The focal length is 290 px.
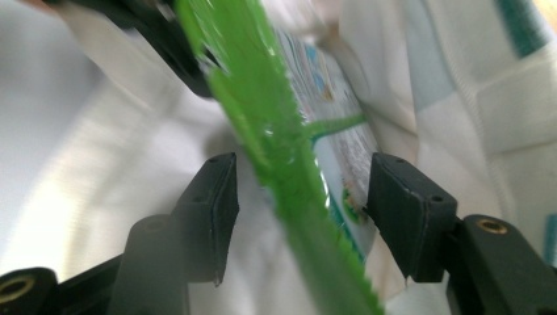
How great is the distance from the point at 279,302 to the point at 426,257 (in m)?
0.128

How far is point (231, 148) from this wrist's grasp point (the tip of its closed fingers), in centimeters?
8.6

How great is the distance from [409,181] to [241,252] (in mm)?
130

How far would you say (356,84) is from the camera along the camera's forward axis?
0.636 feet

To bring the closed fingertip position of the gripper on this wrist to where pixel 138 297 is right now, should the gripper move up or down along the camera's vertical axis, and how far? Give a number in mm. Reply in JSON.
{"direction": "down", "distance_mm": 17}

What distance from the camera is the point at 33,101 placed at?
0.614 ft

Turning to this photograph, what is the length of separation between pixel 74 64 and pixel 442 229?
0.774 feet

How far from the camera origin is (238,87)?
0.267 feet

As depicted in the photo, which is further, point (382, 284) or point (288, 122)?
point (382, 284)

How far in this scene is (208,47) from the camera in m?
0.091

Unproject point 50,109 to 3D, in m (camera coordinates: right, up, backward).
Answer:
(-0.149, 0.031, -0.186)

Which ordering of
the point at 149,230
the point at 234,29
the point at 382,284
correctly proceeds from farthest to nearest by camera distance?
1. the point at 382,284
2. the point at 234,29
3. the point at 149,230

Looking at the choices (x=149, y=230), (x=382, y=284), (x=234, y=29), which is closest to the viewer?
(x=149, y=230)

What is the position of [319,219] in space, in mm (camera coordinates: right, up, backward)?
(11, -17, -77)

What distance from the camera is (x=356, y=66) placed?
19.0cm

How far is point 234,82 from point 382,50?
0.127 metres

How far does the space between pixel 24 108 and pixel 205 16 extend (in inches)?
6.78

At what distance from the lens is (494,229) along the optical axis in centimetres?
6.4

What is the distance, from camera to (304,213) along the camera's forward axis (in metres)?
0.077

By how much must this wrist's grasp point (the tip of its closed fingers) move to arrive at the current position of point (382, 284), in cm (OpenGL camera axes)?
(5.4, -6.9, -5.7)

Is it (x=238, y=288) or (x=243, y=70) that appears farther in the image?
(x=238, y=288)

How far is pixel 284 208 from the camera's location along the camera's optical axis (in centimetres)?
7.8

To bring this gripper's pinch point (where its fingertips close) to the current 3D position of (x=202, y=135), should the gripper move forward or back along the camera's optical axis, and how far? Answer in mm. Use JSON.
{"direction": "forward", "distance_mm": 76}

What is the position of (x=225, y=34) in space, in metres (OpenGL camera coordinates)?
(-0.017, 0.040, -0.093)

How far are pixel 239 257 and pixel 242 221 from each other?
23 mm

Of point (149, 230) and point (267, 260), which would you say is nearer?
point (149, 230)

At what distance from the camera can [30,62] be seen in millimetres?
196
